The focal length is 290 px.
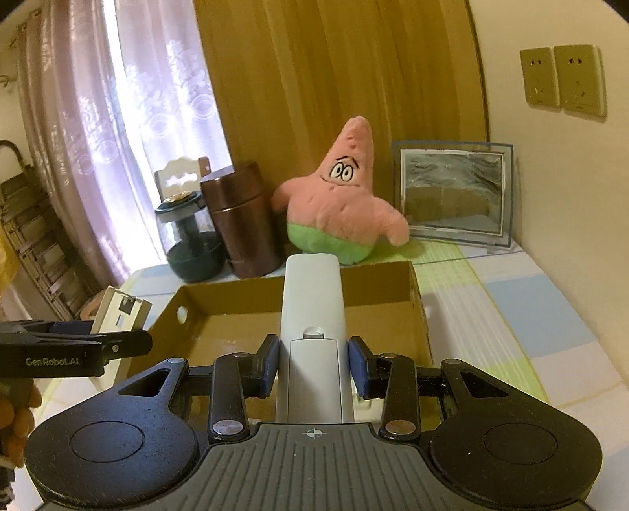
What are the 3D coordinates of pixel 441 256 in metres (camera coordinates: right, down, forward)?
(0.213, -0.026, 0.460)

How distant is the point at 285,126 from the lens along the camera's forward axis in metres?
0.486

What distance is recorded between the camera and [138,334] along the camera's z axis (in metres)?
0.185

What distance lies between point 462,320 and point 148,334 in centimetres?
34.3

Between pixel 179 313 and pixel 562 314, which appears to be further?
pixel 179 313

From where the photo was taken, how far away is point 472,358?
284 mm

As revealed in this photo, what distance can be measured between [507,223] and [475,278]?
0.401 ft

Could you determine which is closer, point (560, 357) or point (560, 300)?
point (560, 357)

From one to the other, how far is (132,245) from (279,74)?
5.143 feet

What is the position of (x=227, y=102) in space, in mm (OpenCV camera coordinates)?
(-160, -312, 463)

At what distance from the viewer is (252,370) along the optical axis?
0.095 meters

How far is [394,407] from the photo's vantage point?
0.065 metres

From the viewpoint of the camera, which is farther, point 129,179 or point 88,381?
point 129,179

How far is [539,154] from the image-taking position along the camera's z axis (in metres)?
0.317

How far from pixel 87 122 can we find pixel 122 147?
34.2 centimetres

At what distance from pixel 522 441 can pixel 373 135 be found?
529 mm

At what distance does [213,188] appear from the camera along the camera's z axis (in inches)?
18.15

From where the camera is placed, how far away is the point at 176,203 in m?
0.491

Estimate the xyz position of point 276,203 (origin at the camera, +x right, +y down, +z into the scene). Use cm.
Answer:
(-6.6, -12.3, 51.8)

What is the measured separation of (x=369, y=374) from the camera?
0.095 meters

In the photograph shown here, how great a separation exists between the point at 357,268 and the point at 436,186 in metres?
0.233

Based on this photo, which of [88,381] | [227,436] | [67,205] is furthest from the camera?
[67,205]

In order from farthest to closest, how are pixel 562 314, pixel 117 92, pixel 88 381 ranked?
pixel 117 92, pixel 88 381, pixel 562 314
